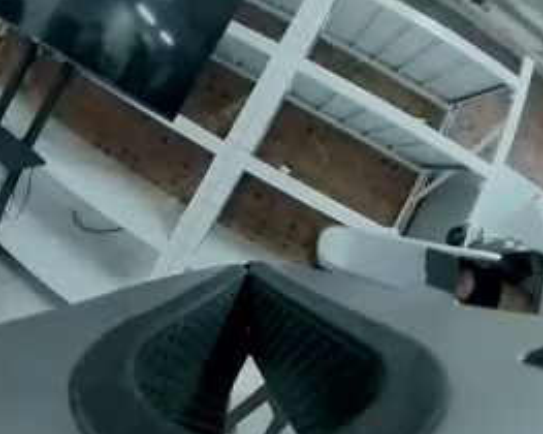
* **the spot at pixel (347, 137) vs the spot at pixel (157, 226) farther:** the spot at pixel (347, 137)
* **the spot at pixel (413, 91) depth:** 167cm
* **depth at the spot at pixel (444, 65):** 126cm
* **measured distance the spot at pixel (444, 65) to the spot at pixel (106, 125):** 189cm
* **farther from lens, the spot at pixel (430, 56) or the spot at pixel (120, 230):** the spot at pixel (120, 230)
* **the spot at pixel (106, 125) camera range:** 166cm
